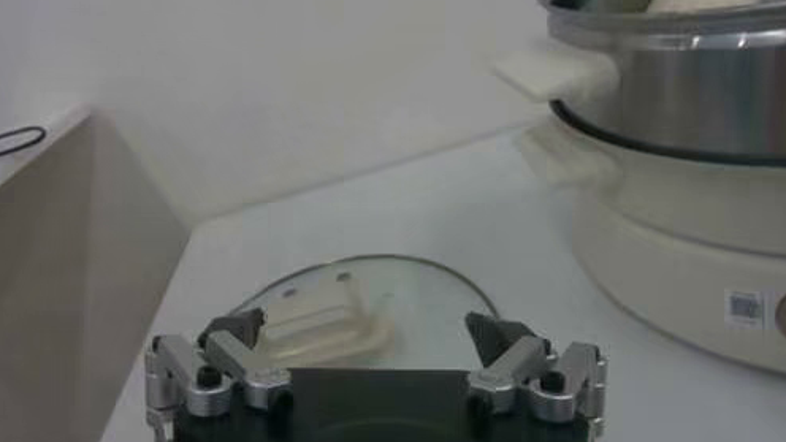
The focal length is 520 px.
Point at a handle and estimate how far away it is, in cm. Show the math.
Position in the image: (553, 72)
Endpoints: (499, 76), (614, 61)
Span in pixels = sqrt((614 - 499)**2 + (76 - 61)**2) = 116 px
True span ~ 6.6 cm
Distance = focal length * true span / span in pixels = 520 * 6.6 / 116 = 29.6 cm
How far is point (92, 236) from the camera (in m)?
0.736
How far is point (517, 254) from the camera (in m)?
0.465
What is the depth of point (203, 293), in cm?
56.4
